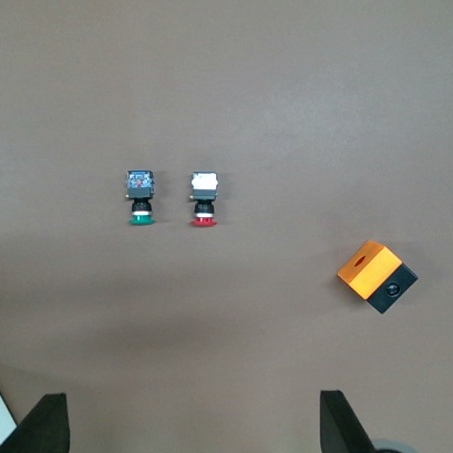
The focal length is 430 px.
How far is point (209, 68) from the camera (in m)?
0.63
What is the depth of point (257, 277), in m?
0.67
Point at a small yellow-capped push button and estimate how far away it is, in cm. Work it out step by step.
Pixel: (373, 271)
Opposite edges: (355, 253), (398, 296)
Apparent size = √((398 - 355)² + (296 - 253)²) = 61 px
Physical size ≈ 8.8 cm
Depth = focal length × physical size / apparent size = 430 × 8.8 / 61 = 62.0 cm
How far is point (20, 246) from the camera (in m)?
0.67
